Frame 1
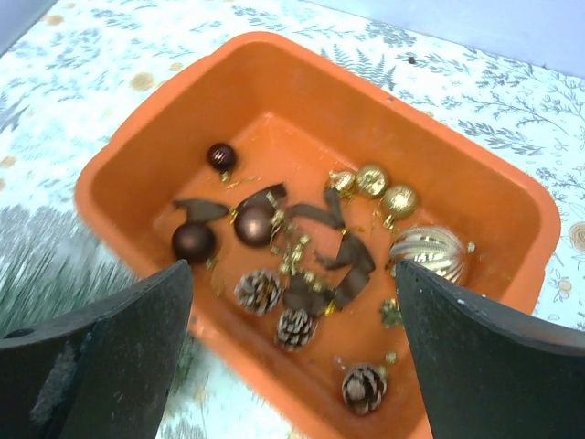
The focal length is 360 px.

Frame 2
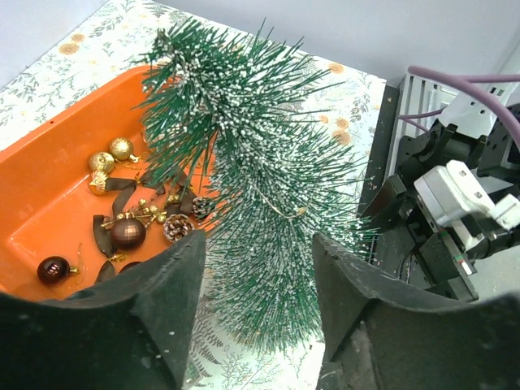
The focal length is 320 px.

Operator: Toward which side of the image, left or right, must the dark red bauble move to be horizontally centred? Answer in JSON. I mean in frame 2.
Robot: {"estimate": "right"}
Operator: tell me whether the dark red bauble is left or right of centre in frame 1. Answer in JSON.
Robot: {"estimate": "left"}
